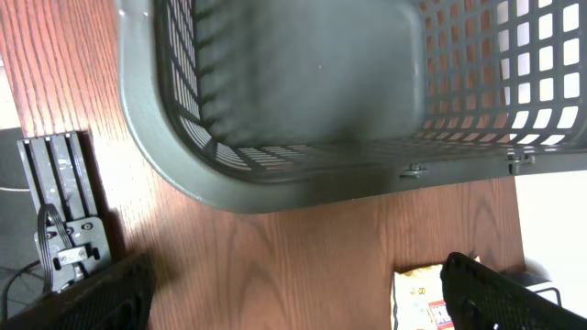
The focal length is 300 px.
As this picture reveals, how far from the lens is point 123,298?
79 mm

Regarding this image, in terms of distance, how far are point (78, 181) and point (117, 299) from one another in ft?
1.191

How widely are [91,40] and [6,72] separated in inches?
3.95

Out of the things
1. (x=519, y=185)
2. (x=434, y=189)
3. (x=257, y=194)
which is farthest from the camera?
(x=519, y=185)

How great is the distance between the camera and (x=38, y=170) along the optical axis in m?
0.351

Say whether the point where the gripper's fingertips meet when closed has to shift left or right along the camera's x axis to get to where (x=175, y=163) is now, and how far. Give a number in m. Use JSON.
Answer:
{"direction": "left", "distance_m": 0.063}

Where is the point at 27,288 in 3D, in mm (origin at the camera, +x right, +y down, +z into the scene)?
(-300, 137, 330)

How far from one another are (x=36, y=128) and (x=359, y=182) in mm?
405

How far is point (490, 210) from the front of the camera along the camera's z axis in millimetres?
604

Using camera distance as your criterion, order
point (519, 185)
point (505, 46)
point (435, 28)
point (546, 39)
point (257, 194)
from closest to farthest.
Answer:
point (257, 194) → point (546, 39) → point (505, 46) → point (435, 28) → point (519, 185)

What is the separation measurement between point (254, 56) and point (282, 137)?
117mm

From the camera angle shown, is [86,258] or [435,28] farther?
[435,28]

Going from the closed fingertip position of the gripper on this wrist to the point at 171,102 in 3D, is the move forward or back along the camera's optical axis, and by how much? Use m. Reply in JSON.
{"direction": "forward", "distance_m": 0.069}

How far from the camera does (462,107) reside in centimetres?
42.8

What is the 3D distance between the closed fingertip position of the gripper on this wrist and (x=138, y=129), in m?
0.113

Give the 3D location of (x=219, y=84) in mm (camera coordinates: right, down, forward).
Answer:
(-99, -106, 390)

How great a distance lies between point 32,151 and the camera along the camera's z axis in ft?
1.146

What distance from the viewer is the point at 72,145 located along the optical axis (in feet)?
1.189

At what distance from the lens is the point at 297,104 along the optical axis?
428 mm

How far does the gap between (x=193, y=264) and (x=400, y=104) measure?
40.1 cm

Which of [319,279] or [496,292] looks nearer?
[496,292]

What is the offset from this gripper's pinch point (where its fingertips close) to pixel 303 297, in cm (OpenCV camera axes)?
(1.3, 17.9, 38.4)

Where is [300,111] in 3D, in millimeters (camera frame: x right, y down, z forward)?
(7, -78, 430)

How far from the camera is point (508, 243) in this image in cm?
62.3

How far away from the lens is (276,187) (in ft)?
0.570

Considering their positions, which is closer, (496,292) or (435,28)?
(496,292)

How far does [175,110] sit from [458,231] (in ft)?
1.925
